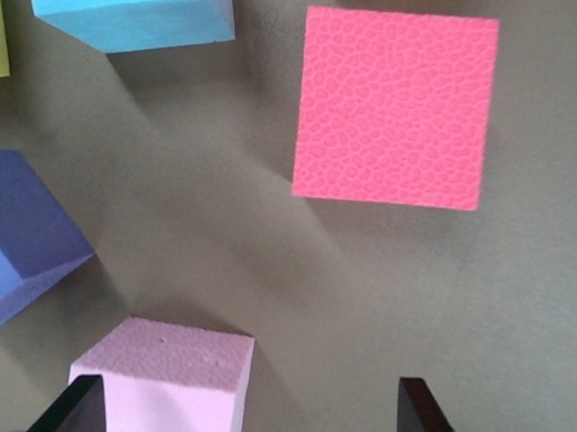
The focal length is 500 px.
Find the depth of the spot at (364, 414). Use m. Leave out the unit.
0.231

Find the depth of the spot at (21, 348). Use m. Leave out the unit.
0.235

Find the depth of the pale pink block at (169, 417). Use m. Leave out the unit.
0.171

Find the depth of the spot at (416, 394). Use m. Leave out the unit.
0.137

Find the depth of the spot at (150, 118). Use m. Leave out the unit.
0.222

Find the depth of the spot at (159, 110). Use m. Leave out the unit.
0.222

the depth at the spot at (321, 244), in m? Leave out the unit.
0.224

